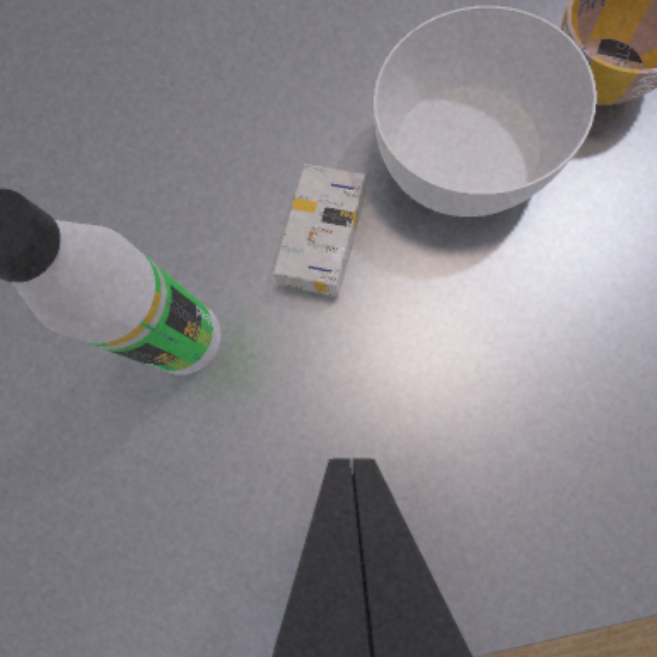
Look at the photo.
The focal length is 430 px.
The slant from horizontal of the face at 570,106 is 78°.
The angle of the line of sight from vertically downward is 17°.
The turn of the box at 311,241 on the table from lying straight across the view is 76°.
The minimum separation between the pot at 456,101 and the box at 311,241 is 14 millimetres.
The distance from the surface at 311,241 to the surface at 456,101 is 150 millimetres.
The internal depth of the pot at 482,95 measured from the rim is 46 millimetres.
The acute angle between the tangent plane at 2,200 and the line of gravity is 90°.
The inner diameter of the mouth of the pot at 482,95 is 124 millimetres.
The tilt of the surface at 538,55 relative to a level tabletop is 80°.
